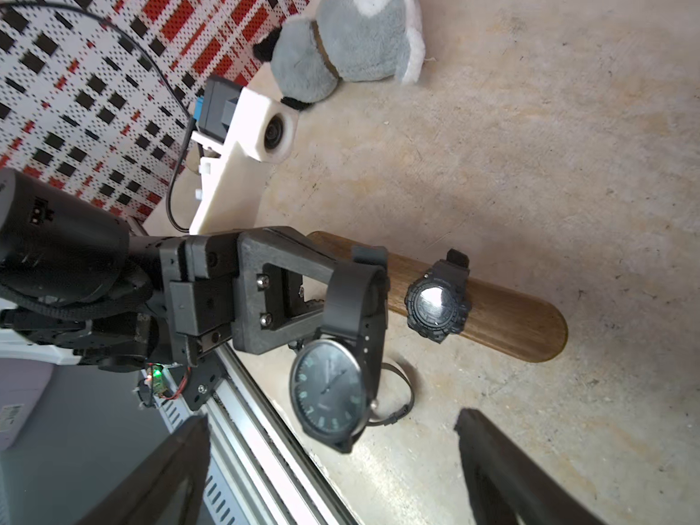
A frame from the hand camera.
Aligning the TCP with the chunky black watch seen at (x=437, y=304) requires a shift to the right.
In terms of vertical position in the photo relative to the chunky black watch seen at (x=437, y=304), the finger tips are further down.
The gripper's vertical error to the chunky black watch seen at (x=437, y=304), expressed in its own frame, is 6 centimetres down.
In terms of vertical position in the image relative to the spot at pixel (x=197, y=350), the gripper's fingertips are further down.
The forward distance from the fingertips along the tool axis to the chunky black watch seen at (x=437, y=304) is 16 centimetres.
